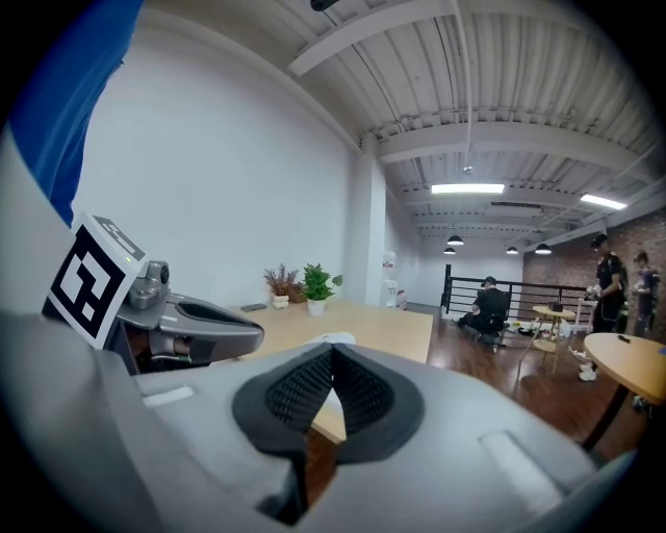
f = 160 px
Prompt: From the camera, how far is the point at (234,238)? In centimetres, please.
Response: 85

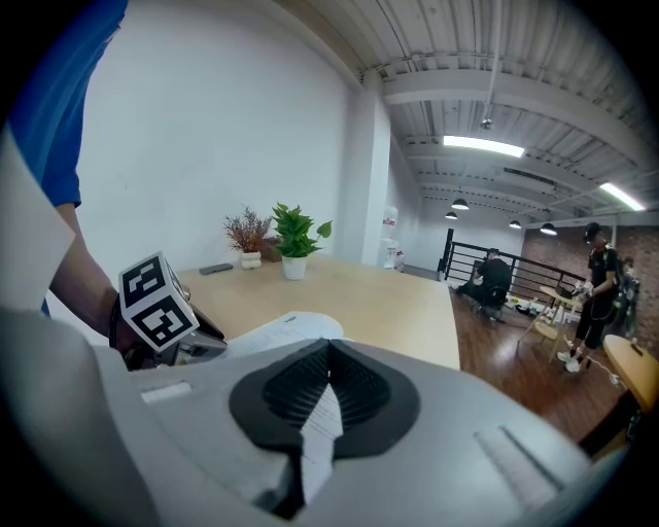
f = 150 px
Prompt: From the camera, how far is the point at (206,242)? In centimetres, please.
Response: 65

